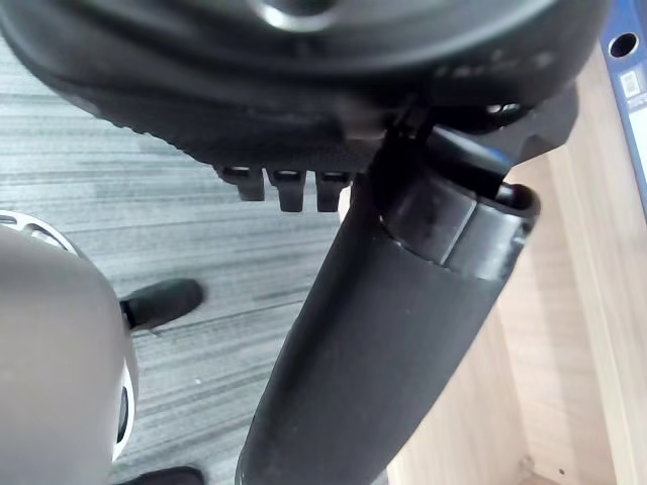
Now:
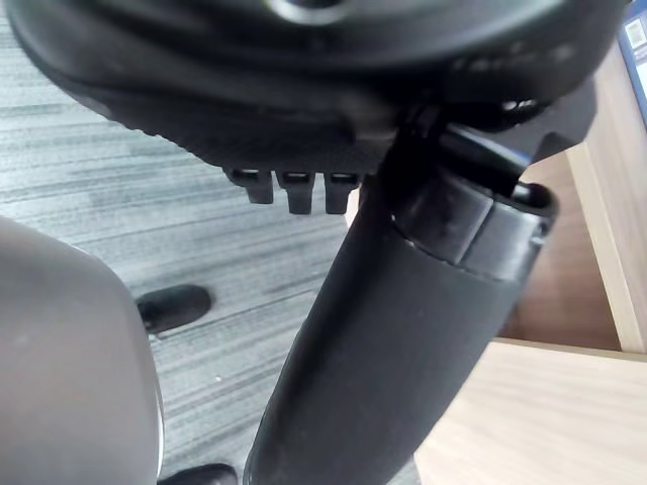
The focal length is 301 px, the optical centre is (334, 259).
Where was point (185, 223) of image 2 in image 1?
[184, 223]
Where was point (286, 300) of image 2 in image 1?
[276, 308]
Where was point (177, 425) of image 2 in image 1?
[150, 425]
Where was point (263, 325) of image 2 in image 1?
[249, 331]
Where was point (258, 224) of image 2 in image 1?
[256, 231]
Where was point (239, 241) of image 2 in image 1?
[235, 246]
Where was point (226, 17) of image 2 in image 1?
on the gripper
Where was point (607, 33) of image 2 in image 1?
on the gripper
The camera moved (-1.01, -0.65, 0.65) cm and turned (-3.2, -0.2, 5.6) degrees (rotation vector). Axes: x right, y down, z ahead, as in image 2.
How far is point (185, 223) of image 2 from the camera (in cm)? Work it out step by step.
Match in image 1: (184, 223)
Lens distortion: small
Without the rotation = (184, 223) rotated by (3.2, 0.2, -5.6) degrees = (181, 221)
Parallax in x = 181 - 185 = -4 px, too small to triangulate
Depth by eye: about 55.5 cm
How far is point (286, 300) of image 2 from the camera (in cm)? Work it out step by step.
Match in image 1: (276, 308)
Lens distortion: small
Without the rotation = (276, 308) rotated by (3.2, 0.2, -5.6) degrees = (282, 296)
Parallax in x = 282 - 286 = -4 px, too small to triangulate
Depth by eye: about 61.0 cm
